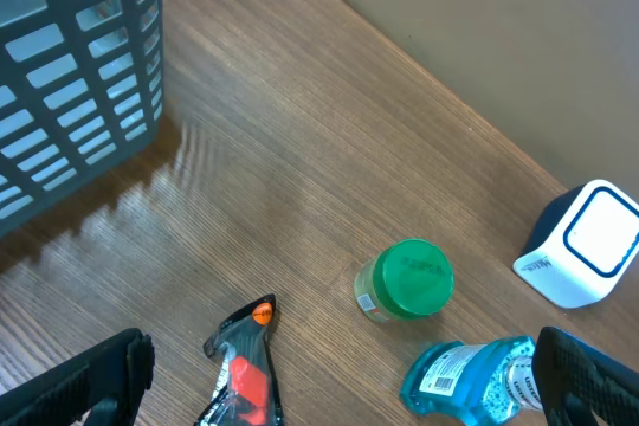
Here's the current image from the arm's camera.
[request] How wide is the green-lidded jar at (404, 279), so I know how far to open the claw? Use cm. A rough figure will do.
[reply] ~6 centimetres
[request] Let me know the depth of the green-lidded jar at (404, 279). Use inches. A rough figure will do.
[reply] ~13 inches
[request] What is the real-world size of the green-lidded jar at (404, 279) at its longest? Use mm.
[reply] ~92 millimetres
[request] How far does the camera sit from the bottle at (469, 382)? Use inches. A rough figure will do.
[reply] ~11 inches
